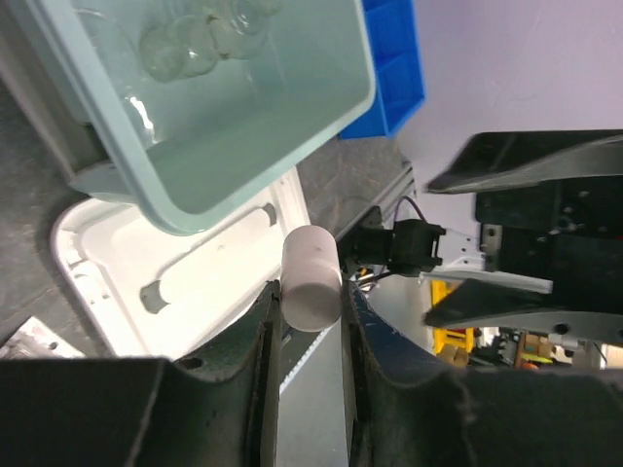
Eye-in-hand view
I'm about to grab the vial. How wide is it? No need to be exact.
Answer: 1 inch
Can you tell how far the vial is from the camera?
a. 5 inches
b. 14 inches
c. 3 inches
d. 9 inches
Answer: a
